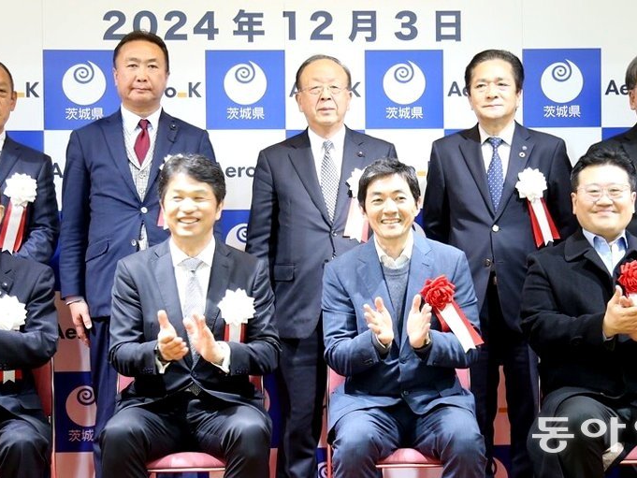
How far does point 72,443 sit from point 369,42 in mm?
2499

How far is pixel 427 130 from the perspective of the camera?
5.02 meters

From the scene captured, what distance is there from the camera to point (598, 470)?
3385mm

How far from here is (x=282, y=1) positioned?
16.4ft

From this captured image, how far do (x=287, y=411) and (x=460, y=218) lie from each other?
1122 mm

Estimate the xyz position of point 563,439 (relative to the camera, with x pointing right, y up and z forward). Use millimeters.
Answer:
(843, -688, 3418)

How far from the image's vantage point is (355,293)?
364cm

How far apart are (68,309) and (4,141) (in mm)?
884

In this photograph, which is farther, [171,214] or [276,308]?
[276,308]

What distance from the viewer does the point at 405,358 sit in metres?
3.57

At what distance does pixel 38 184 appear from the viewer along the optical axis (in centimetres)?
447

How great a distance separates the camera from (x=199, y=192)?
3.65m

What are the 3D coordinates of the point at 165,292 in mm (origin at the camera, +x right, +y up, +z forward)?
(-557, -194, 3611)

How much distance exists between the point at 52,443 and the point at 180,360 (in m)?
0.64

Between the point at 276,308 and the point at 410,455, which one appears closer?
the point at 410,455

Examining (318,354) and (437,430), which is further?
(318,354)

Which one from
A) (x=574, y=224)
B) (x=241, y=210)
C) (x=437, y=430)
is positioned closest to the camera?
(x=437, y=430)

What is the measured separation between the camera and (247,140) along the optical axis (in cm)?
502

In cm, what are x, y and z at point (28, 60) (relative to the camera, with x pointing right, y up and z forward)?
(-144, 89, 494)

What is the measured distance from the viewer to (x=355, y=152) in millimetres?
4430

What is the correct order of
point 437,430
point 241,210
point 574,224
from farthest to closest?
point 241,210 > point 574,224 > point 437,430

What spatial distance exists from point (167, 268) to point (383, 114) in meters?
1.79

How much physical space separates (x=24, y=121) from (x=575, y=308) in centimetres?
286
